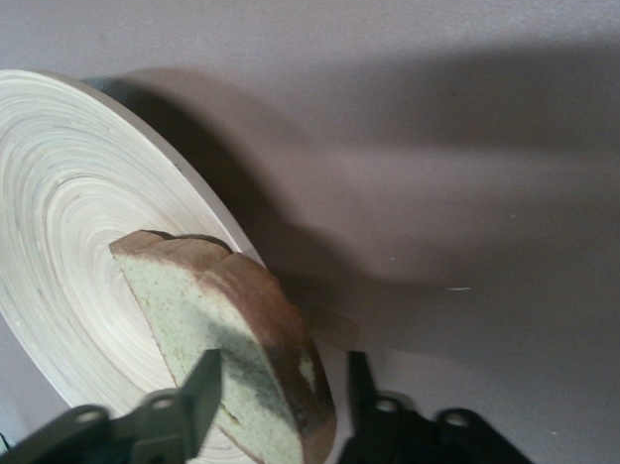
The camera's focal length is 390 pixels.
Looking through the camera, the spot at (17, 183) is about 24.9 cm away.
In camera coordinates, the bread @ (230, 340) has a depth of 14.5 cm.
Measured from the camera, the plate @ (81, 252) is 27.2 cm away.
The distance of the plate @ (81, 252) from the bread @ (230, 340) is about 18.5 cm.
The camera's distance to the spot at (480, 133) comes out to 13.4 cm.
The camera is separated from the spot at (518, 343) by 15.7 cm.
